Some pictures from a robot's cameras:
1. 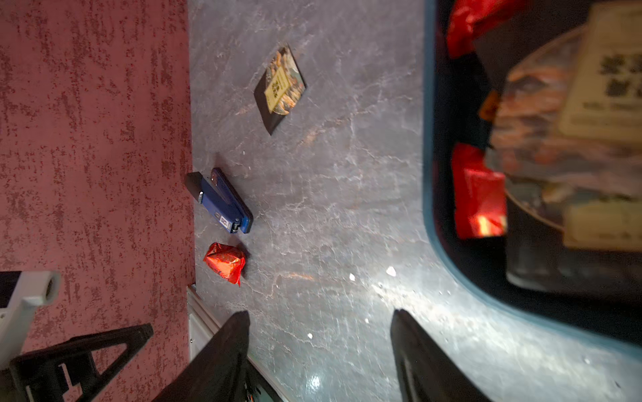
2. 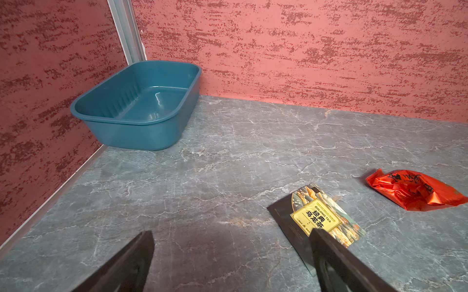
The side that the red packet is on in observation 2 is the right.
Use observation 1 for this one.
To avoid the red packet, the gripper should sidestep left.
